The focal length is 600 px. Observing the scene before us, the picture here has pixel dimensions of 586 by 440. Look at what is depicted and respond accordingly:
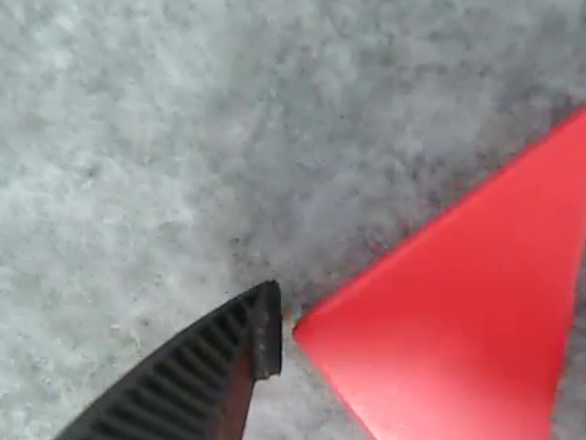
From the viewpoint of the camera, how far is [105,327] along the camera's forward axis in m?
0.129

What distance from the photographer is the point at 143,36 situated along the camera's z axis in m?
0.116

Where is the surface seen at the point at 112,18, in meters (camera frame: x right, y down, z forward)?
(-0.034, -0.039, 0.116)

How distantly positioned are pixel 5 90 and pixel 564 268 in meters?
0.112

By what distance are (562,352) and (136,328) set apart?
83 mm

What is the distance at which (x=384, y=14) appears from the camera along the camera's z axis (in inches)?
4.12

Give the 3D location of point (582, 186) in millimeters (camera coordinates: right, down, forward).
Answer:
(47, -6, 96)

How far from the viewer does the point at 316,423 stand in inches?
4.78

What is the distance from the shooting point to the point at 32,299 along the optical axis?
133mm

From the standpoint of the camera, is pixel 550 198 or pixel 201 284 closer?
pixel 550 198

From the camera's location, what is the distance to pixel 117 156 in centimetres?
12.2

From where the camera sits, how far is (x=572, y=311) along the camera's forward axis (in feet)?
0.335

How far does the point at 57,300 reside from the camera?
13.1 cm

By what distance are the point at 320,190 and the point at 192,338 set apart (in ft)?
0.115

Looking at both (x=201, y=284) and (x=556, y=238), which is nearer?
(x=556, y=238)

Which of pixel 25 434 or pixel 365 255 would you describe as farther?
pixel 25 434

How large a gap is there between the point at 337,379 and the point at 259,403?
0.068 feet
